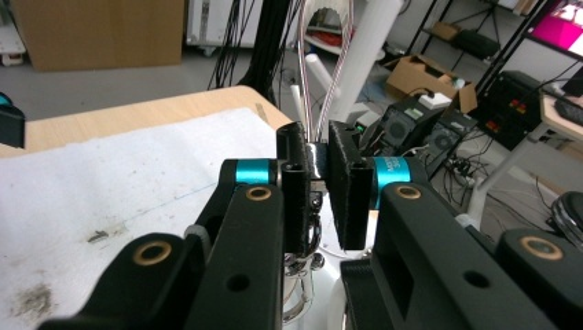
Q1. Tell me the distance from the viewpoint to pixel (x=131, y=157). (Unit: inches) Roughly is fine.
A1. 14 in

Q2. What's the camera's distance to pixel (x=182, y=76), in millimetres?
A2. 1783 mm

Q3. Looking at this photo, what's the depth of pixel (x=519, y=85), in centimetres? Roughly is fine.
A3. 214 cm

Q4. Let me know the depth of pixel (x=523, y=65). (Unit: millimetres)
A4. 2373 mm

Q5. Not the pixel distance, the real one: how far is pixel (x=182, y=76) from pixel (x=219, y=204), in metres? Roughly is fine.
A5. 1.89 m

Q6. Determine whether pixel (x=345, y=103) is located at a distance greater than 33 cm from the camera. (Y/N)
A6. N

